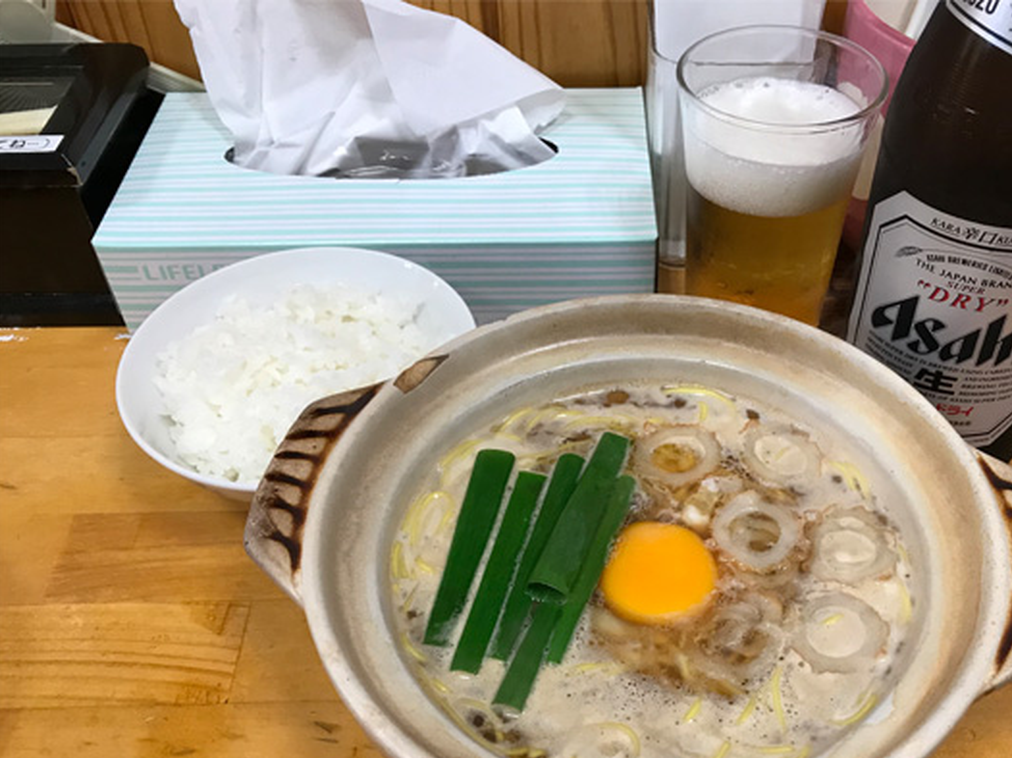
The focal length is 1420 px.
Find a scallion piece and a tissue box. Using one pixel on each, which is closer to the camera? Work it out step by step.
Scallion piece: pixel (532, 554), depth ≈ 43.6 cm
Tissue box: pixel (392, 216), depth ≈ 54.3 cm
Depths: 43.6 < 54.3
Answer: scallion piece
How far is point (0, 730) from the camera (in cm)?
45.9
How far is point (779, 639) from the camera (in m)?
0.42
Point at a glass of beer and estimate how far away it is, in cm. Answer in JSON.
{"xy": [773, 161], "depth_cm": 48.1}
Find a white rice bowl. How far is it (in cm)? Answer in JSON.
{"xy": [274, 353], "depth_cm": 52.0}
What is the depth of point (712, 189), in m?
0.50
